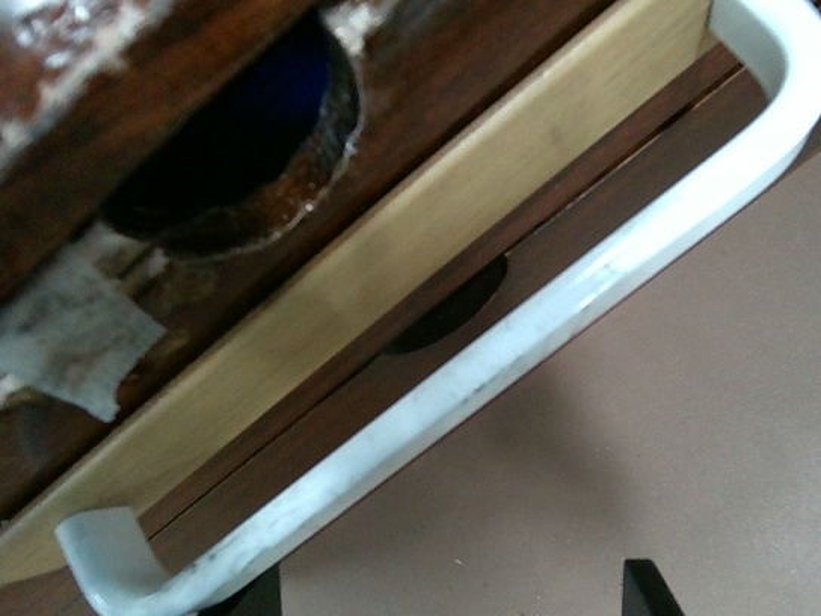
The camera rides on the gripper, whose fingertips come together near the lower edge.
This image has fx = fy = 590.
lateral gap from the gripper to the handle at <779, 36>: right: 5.6 cm
